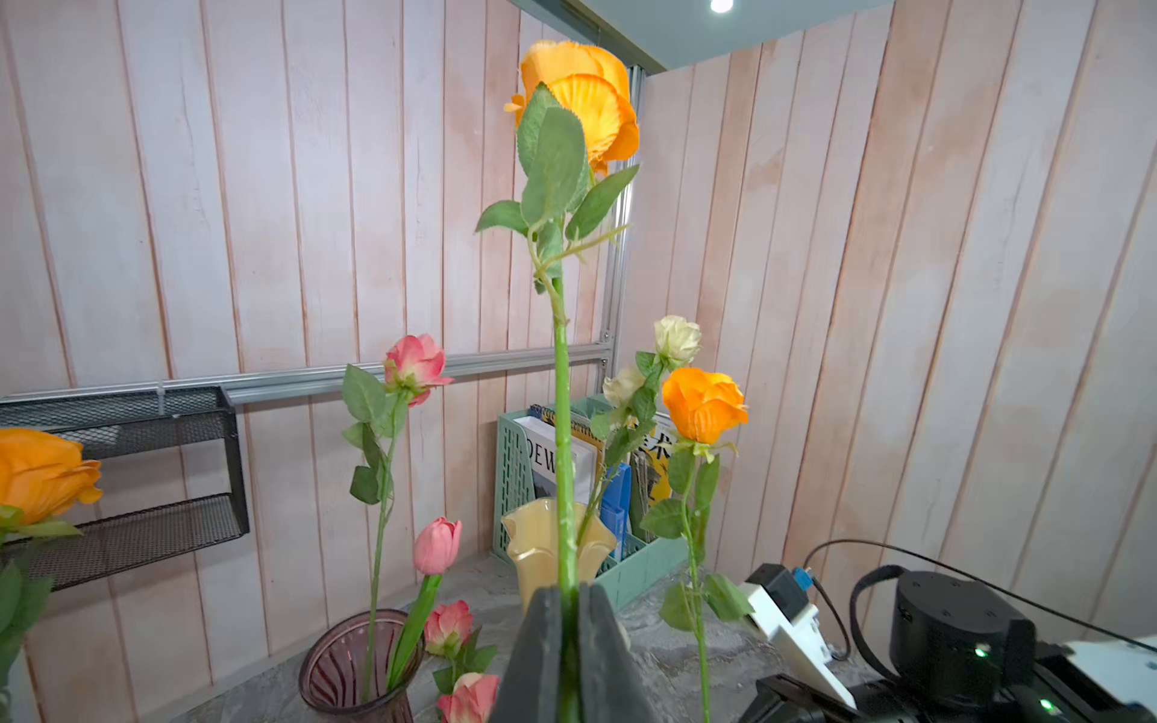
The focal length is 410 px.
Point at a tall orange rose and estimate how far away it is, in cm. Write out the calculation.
Location: (701, 397)
Endpoints: (673, 421), (733, 381)
Size in the image = sqrt((733 - 673)**2 + (421 - 381)**2) = 72 px
Actual size ~ 5.6 cm
Depth = focal length * actual size / size in the image = 410 * 5.6 / 72 = 31.9 cm
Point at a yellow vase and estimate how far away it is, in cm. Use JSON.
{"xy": [532, 523], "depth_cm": 54.8}
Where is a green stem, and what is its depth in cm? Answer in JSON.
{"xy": [383, 493], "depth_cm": 41.1}
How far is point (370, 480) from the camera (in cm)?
41.9
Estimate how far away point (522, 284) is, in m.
0.800
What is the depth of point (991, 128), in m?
0.534
